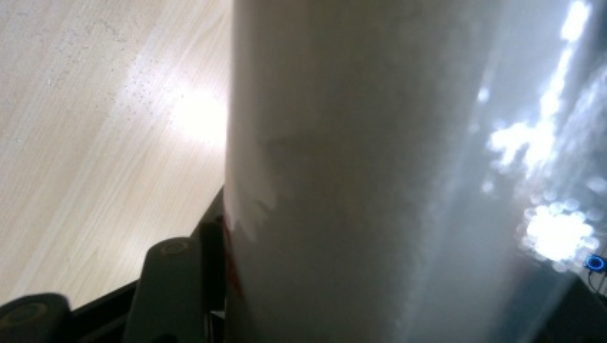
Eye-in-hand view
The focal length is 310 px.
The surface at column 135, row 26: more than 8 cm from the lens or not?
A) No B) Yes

B) Yes

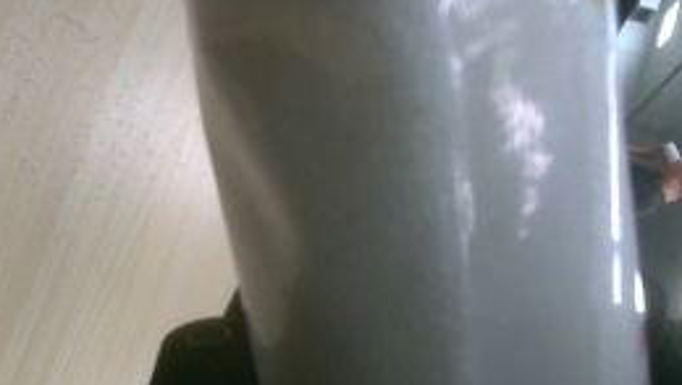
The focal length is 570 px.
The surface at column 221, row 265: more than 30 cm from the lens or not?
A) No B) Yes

B) Yes

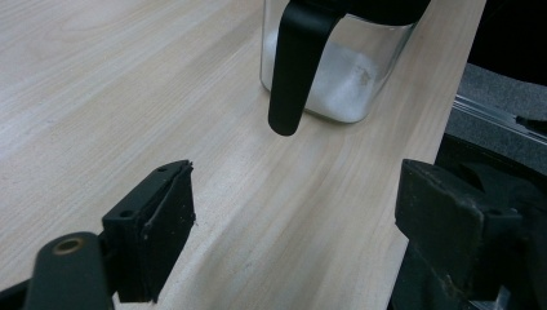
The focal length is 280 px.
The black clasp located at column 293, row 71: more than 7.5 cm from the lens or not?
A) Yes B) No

A) Yes

